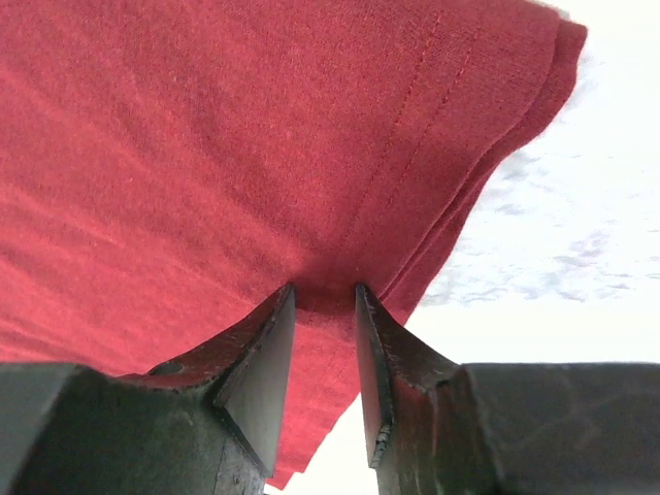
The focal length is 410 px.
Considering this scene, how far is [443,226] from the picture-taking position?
0.405 feet

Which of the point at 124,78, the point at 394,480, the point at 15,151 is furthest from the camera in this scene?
the point at 15,151

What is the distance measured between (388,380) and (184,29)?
0.097 meters

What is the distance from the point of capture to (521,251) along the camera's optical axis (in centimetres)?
12.6

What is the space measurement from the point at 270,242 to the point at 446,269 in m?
0.062

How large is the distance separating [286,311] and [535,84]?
9.3cm

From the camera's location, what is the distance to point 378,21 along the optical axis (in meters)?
0.091

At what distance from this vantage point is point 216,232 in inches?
5.87

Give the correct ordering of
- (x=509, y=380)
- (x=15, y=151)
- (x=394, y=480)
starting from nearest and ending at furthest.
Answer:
(x=509, y=380)
(x=394, y=480)
(x=15, y=151)

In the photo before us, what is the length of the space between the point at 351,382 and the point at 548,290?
0.351ft

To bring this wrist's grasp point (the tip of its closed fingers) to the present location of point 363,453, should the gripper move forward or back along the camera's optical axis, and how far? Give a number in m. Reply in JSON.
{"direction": "forward", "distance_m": 0.110}

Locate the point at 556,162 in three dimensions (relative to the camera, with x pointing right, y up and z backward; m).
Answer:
(0.057, 0.022, -0.104)

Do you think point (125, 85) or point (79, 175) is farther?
point (79, 175)

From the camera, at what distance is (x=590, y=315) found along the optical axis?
13.9cm

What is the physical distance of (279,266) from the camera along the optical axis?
0.153m

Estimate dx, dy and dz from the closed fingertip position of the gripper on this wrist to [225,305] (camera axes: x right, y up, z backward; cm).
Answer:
(-4.4, -0.8, -2.9)

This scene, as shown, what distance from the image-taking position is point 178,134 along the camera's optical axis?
0.405ft

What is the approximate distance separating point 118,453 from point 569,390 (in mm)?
43

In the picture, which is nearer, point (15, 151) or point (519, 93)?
point (519, 93)

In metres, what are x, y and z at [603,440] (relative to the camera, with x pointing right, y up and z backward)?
(0.020, -0.015, -0.030)

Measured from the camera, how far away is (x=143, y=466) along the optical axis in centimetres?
4.6

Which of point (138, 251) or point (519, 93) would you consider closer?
point (519, 93)

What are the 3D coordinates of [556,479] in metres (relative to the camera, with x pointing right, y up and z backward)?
(0.016, -0.017, -0.029)

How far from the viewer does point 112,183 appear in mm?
144

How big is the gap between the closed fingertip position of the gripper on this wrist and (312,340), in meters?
0.041

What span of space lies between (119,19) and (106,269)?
0.114 m

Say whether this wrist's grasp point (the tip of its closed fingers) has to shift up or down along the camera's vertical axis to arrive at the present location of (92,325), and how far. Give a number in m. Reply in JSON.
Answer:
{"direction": "down", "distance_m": 0.025}
